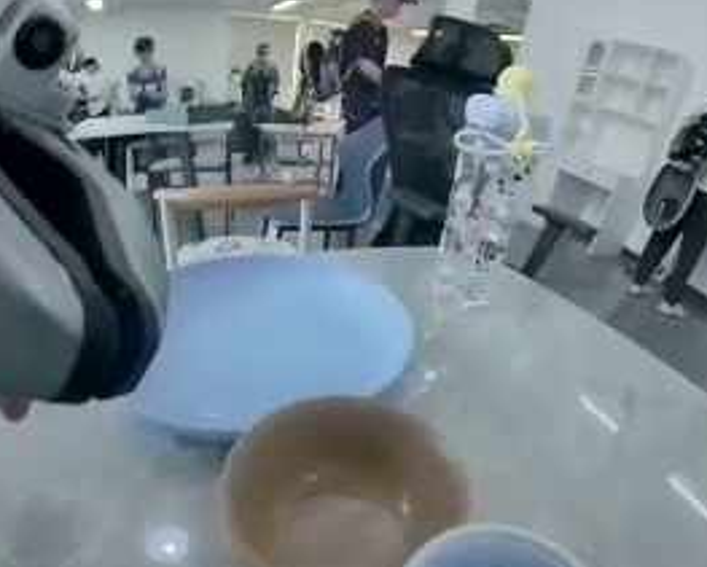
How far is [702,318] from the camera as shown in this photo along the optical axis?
257.7 centimetres

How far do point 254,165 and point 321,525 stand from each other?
4.584 metres

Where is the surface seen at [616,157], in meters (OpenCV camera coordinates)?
(2.445, -1.340, 3.516)

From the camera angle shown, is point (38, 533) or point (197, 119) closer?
point (38, 533)

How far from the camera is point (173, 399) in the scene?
0.888 feet

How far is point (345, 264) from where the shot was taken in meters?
0.527

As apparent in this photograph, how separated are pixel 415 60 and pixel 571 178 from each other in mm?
3182

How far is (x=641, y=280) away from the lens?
9.318 feet

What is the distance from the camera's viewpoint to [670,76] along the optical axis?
2.942 meters

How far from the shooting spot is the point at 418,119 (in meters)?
1.225

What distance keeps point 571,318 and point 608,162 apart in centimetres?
402.5

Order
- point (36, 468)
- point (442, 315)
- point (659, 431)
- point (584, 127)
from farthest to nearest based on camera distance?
point (584, 127) → point (442, 315) → point (659, 431) → point (36, 468)

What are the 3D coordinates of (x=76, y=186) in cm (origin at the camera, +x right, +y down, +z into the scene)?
(-8.0, -3.2, 11.2)

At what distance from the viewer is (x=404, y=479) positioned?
0.663 feet

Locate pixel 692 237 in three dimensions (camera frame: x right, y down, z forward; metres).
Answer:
(2.394, -0.478, 2.433)

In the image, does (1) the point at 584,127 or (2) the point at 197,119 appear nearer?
(2) the point at 197,119

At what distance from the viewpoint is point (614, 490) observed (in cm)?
22.6

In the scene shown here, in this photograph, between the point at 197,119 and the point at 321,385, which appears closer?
the point at 321,385

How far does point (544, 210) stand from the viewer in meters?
1.282

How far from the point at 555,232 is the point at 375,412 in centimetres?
125.0

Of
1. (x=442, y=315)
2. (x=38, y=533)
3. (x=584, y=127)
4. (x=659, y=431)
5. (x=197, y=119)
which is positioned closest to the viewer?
(x=38, y=533)

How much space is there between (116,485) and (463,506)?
0.662 feet

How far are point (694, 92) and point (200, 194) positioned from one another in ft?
12.964
